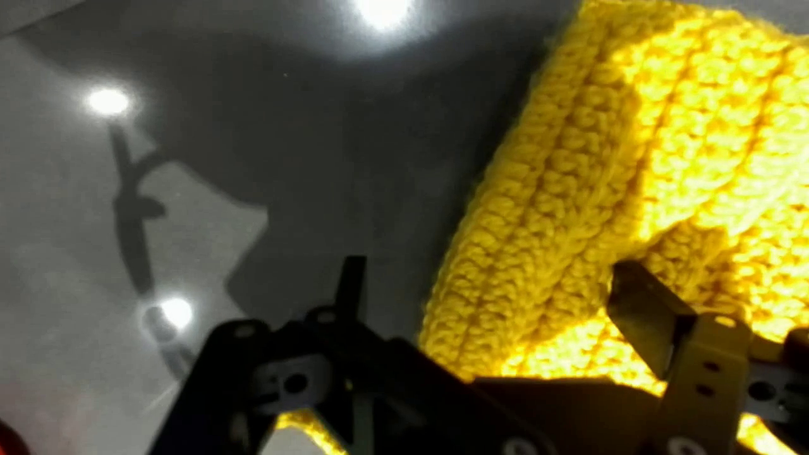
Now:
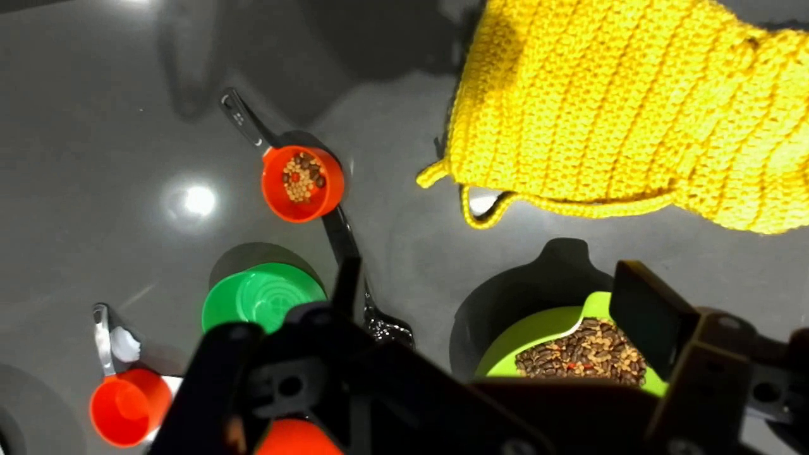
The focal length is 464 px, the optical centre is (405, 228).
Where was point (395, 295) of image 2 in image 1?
out of view
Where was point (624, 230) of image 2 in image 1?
out of view
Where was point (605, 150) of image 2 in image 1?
hidden
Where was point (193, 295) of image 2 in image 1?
out of view
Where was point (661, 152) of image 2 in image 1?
hidden
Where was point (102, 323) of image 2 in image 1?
out of view
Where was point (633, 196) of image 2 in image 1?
out of view
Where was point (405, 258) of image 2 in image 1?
out of view
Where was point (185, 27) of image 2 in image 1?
out of view
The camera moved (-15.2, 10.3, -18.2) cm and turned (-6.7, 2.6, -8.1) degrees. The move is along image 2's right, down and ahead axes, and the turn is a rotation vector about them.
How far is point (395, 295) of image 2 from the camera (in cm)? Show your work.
In image 1: out of view, so can't triangulate
Depth: about 44.8 cm
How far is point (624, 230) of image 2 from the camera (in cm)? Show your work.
In image 1: out of view, so can't triangulate
Depth: about 39.8 cm
